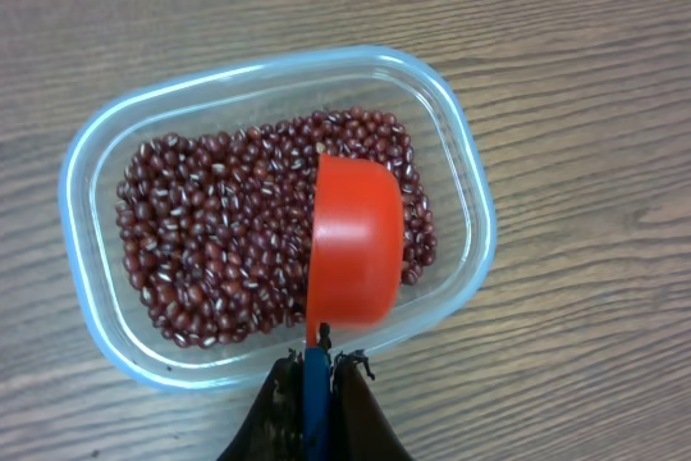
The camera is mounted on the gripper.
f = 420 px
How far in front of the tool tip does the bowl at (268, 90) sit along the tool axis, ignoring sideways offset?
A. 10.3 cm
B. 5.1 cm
A
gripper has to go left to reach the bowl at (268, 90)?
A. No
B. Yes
B
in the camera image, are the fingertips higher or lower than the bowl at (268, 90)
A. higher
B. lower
B
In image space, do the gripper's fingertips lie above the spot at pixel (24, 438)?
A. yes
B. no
A
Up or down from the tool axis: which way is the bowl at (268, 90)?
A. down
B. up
B
